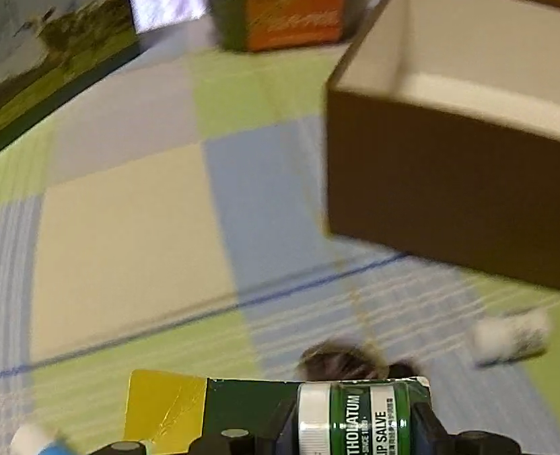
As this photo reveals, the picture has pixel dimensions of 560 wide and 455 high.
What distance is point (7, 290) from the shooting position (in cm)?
33.3

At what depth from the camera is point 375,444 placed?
0.122 meters

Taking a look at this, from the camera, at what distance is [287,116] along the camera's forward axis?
0.445 metres

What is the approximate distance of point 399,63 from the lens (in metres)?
0.472

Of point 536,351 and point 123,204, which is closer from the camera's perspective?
point 536,351

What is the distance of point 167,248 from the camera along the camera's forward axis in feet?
1.140

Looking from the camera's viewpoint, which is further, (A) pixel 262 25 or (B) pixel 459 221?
(A) pixel 262 25

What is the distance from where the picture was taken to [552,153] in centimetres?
22.9

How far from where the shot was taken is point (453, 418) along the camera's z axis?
247mm

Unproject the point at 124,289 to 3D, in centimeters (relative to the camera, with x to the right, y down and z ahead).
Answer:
(-10.5, 3.9, 32.6)

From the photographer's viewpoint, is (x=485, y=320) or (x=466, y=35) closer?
(x=485, y=320)

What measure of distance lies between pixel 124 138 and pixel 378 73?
0.228 meters

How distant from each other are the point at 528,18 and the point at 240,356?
0.380m

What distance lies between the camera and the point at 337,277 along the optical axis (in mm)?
321

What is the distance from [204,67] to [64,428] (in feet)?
1.263

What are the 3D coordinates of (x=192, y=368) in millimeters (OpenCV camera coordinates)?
(-52, 80, 283)

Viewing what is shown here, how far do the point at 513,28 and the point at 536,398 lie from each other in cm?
33.5
